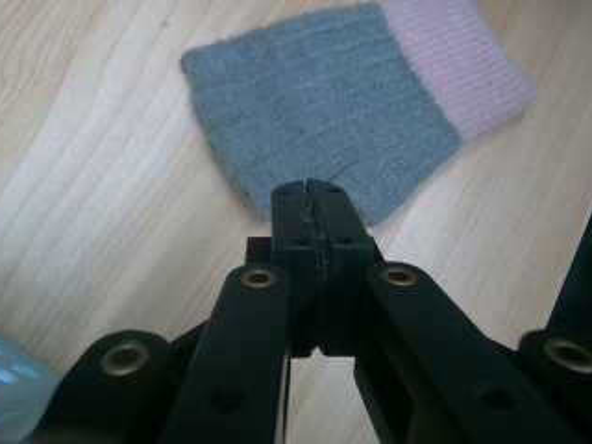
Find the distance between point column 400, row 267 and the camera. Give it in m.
0.081 m
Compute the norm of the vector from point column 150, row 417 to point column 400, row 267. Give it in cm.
5.2 cm
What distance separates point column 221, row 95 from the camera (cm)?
18.4 cm
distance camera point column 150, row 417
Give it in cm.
5.3 cm
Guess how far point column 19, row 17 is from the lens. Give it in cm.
18.3 cm
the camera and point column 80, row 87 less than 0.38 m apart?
yes
